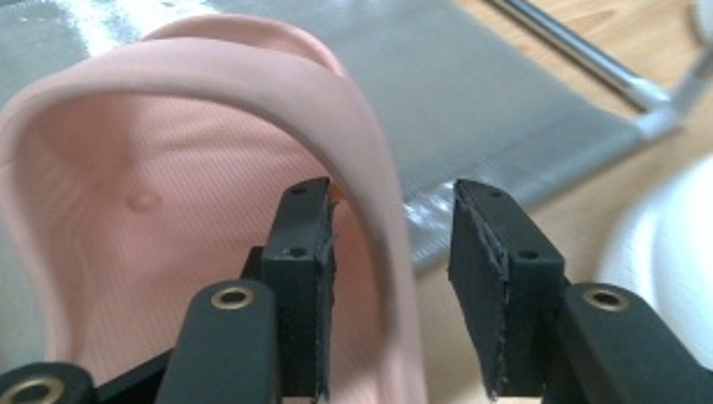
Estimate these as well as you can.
Query: please estimate depth for point (502, 84)
Give it in cm.
Result: Approximately 24.4 centimeters
Query: Range to point (193, 145)? Give it in cm.
Result: Approximately 17.7 centimeters
Query: How much distance lies between point (700, 344) and point (523, 172), point to point? Give it in cm.
Result: Approximately 9.8 centimeters
Query: Measure point (170, 372) to point (502, 84), straight line. Give it in cm.
Result: Approximately 22.1 centimeters
Query: Camera distance of point (170, 372)? Give it in cm.
Result: Approximately 5.9 centimeters
Query: Please report the distance between the lens and point (523, 172). Give it in cm.
Result: Approximately 20.6 centimeters
